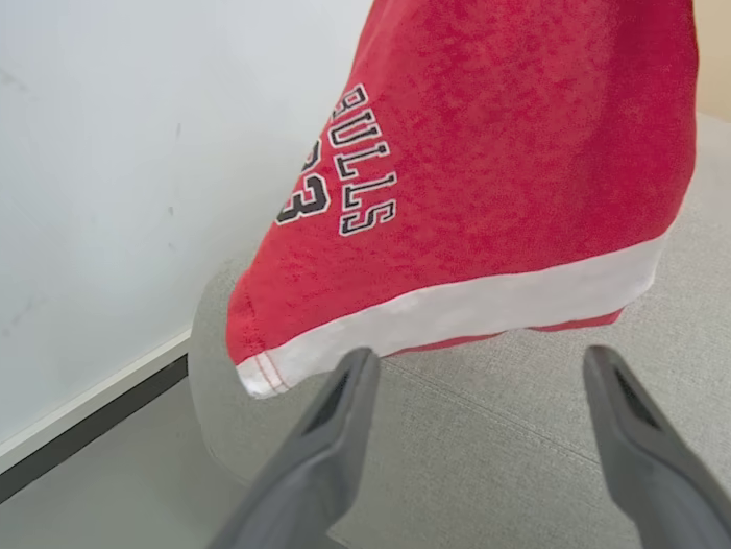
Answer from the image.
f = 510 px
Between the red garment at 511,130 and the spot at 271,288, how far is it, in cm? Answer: 12.6 cm.
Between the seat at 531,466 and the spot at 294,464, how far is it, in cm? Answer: 29.6 cm.
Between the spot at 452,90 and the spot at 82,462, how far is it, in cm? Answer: 68.4 cm.
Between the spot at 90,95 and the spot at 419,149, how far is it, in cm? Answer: 47.5 cm.
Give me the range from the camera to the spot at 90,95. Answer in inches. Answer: 22.5 in.
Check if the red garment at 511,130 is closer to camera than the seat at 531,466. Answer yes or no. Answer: Yes.
